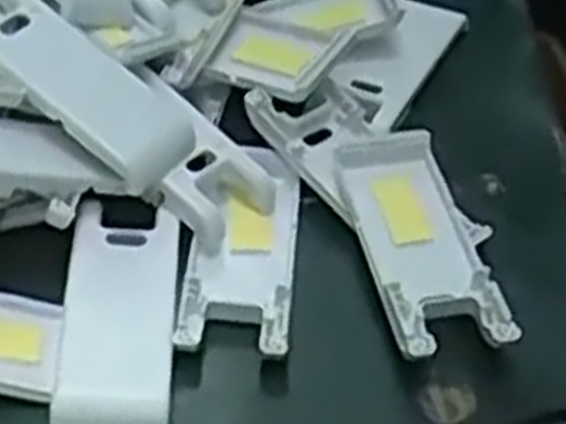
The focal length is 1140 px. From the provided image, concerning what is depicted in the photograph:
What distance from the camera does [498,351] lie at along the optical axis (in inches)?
15.27

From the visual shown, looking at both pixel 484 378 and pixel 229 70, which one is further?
pixel 229 70

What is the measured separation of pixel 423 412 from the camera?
38.3 centimetres

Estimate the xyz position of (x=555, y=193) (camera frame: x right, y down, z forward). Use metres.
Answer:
(0.108, -0.007, 0.454)

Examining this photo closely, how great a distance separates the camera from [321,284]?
1.356ft

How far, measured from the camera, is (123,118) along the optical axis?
422 millimetres

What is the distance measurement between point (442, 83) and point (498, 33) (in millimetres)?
34

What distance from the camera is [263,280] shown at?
415 millimetres

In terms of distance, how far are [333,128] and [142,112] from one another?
0.082 m

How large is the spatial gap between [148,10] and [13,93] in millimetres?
81

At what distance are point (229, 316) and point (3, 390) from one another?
8.2 centimetres

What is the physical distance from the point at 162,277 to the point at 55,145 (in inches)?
2.51

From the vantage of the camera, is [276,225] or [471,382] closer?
[471,382]

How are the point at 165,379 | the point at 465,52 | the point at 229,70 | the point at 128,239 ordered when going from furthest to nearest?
the point at 465,52
the point at 229,70
the point at 128,239
the point at 165,379

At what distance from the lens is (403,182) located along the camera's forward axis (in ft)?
1.434

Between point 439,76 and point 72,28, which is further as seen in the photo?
point 439,76

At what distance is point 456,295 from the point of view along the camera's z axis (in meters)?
0.400

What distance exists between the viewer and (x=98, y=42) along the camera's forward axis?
0.440 meters

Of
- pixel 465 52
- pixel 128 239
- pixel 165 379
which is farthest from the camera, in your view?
pixel 465 52

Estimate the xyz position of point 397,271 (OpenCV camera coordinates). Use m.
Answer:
(0.041, 0.021, 0.409)

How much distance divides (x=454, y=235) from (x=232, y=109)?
109 mm

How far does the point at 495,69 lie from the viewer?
20.16 inches

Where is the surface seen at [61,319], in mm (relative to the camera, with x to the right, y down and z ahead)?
(-77, 37, 393)
